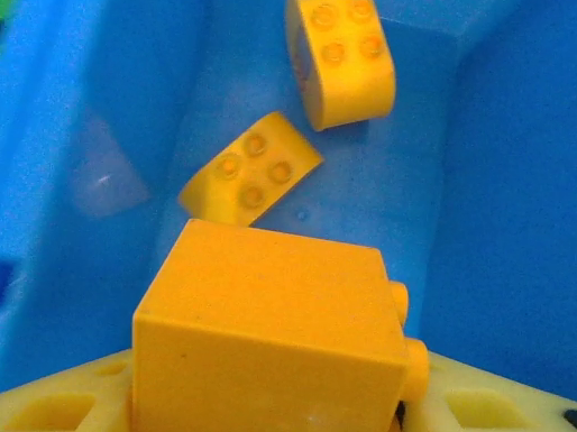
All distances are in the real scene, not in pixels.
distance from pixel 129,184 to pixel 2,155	5.4 centimeters
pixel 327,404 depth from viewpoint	6.6 centimeters
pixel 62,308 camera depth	10.8 centimeters
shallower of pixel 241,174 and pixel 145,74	pixel 145,74
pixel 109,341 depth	15.6 centimeters
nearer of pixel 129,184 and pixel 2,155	pixel 2,155
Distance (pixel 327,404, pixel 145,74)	11.3 centimeters
